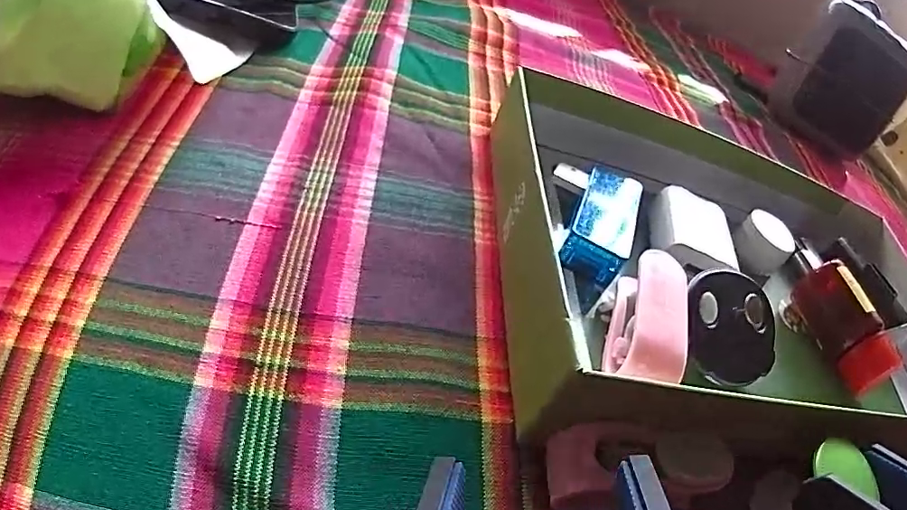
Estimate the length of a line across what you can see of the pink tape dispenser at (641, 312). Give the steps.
True span: about 2.3 cm
Endpoints: (614, 308), (686, 320)
Apparent span = sqrt((686 - 614)^2 + (320 - 308)^2) = 73 px
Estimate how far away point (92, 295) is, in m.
0.117
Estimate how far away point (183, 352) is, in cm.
12.2
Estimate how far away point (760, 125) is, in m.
0.388
